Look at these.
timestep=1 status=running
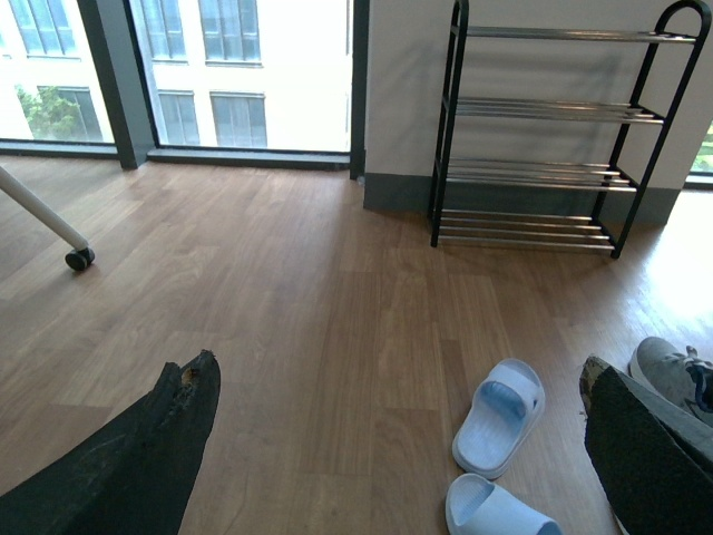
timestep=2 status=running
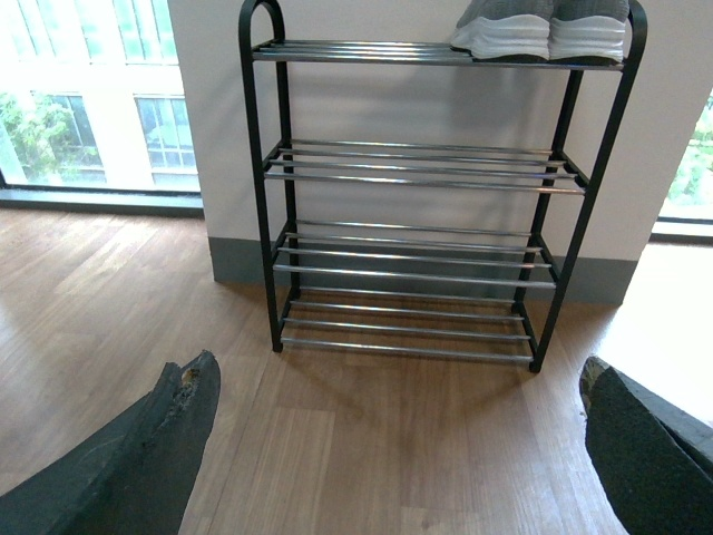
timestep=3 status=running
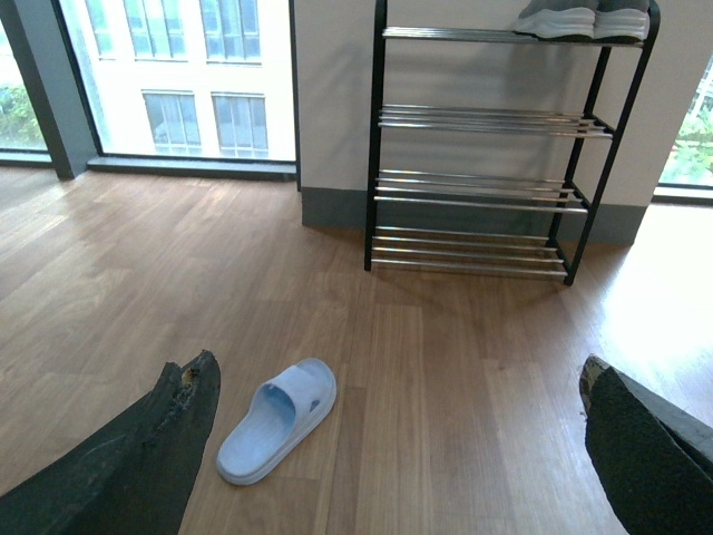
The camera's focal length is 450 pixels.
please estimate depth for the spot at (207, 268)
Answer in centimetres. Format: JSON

{"answer_cm": 109.1}

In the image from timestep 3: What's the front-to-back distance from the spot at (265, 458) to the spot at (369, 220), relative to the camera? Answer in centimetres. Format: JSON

{"answer_cm": 43.0}

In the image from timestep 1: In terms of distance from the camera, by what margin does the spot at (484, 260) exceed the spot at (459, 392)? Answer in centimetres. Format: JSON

{"answer_cm": 35.3}

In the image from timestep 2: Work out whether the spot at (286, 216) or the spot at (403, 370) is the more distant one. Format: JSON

{"answer": "spot at (286, 216)"}

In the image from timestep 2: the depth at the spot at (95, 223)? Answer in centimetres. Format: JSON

{"answer_cm": 134.9}

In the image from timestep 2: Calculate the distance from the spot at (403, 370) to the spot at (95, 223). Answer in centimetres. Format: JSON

{"answer_cm": 108.5}

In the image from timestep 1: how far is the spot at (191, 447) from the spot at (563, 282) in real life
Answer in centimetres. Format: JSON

{"answer_cm": 105.9}

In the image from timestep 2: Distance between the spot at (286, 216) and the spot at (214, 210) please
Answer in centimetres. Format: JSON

{"answer_cm": 17.0}

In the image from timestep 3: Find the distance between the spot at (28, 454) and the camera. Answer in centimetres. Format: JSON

{"answer_cm": 64.5}

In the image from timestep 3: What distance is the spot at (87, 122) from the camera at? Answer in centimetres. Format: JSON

{"answer_cm": 164.0}

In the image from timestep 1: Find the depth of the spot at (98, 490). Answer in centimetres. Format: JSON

{"answer_cm": 6.1}

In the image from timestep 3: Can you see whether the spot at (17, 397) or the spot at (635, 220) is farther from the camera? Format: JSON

{"answer": "spot at (635, 220)"}

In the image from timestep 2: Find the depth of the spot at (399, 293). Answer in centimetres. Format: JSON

{"answer_cm": 99.4}

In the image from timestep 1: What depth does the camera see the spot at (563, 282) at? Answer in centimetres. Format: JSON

{"answer_cm": 101.5}

